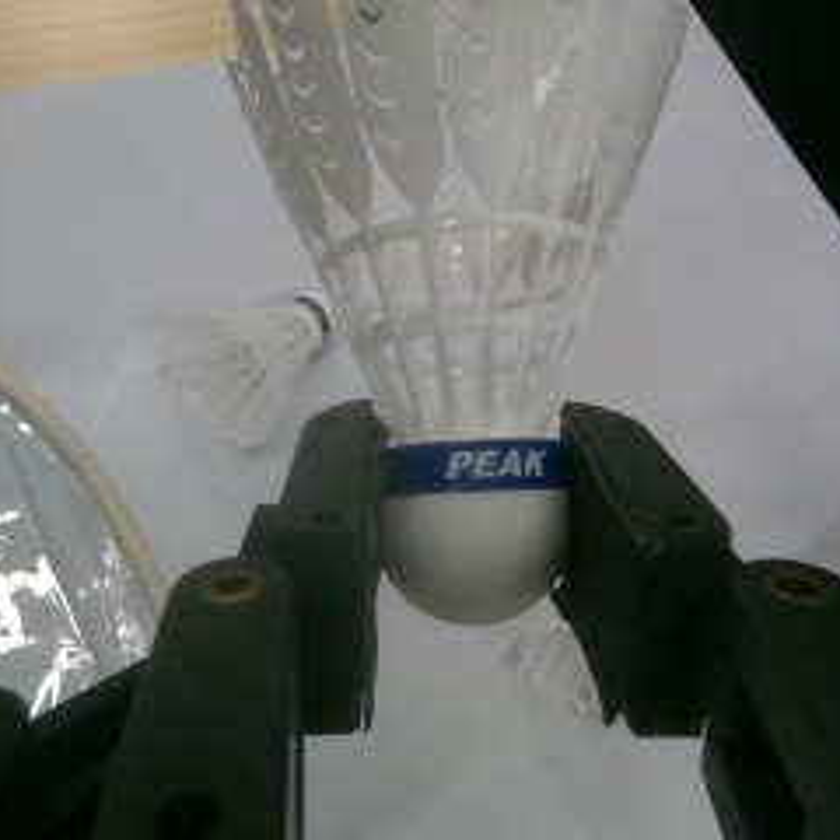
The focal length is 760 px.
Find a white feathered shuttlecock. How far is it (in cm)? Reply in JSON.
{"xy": [239, 348], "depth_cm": 35.9}
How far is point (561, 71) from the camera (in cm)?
7.2
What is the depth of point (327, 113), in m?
0.07
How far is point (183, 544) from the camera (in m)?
0.32
